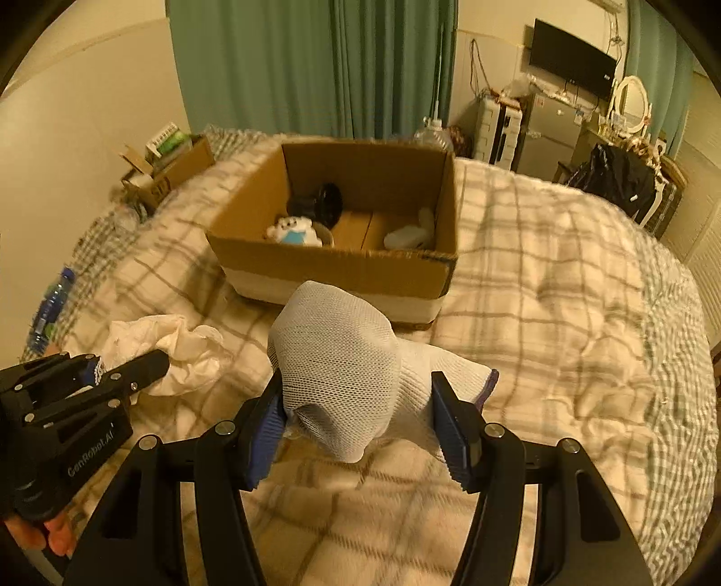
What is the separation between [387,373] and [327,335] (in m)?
0.027

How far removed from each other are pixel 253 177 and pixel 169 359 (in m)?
0.219

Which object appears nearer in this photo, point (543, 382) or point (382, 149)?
point (543, 382)

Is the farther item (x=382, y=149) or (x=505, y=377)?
(x=382, y=149)

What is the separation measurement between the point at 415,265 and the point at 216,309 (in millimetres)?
214

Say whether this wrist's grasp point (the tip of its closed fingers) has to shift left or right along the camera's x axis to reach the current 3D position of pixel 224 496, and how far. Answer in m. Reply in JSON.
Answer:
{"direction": "left", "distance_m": 0.033}

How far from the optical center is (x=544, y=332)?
24.2cm

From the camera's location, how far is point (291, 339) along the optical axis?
0.108 m

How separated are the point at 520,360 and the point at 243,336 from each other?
0.269 meters

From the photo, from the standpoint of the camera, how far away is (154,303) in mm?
253

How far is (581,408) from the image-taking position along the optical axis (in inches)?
7.72

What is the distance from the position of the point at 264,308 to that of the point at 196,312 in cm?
8.0

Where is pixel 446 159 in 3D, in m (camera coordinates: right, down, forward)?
(0.102, -0.170, 0.299)

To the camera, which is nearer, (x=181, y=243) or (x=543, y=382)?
(x=543, y=382)

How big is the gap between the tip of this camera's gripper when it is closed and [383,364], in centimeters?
3.1

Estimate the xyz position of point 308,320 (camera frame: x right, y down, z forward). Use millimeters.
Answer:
(-22, 9, 112)

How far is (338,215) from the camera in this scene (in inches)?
14.67

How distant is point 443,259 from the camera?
0.640 feet

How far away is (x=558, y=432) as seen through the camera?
16.8 centimetres

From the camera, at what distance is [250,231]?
295mm

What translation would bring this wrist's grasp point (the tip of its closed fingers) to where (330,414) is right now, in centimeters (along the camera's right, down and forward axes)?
(-1.2, 0.4, -3.8)

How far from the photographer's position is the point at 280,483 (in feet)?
0.561

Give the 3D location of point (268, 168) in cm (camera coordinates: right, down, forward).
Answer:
(-11.7, -16.4, 31.1)

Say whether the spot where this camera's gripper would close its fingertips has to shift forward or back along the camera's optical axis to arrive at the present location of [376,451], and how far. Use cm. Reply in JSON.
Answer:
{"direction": "forward", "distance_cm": 5.6}
